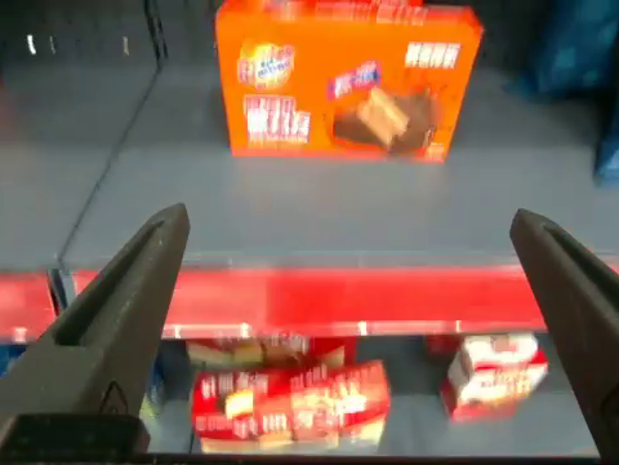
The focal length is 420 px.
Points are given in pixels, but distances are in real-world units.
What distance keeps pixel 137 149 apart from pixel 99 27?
0.19m

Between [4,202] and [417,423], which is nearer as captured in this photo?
[4,202]

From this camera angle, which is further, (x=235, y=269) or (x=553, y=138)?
(x=553, y=138)

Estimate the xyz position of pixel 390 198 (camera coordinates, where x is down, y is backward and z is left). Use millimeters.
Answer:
(-26, -311, -60)

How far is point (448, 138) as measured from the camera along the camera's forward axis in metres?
0.36

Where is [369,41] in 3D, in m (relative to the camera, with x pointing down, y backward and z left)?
(-0.136, -0.299, -0.043)

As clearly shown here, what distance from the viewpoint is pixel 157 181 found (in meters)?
0.32

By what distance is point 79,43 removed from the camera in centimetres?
45.0

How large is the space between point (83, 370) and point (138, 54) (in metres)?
0.46

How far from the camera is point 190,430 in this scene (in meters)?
0.57

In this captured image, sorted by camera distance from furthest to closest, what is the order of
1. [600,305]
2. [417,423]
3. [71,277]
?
[417,423]
[71,277]
[600,305]

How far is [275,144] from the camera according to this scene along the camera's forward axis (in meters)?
0.35

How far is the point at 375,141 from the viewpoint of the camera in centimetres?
35.3

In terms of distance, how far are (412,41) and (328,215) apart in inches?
5.47

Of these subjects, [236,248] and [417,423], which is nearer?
[236,248]

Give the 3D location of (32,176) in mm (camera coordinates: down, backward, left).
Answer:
(-42, -320, 205)

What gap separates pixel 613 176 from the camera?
33.2cm

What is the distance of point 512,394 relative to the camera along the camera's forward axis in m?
0.56

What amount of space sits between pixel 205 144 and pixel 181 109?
0.208 ft

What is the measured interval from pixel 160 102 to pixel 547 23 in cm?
39.2

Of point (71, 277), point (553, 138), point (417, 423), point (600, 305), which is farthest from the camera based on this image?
point (417, 423)

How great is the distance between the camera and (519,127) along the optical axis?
39.1 cm

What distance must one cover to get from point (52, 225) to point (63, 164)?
7.1 cm
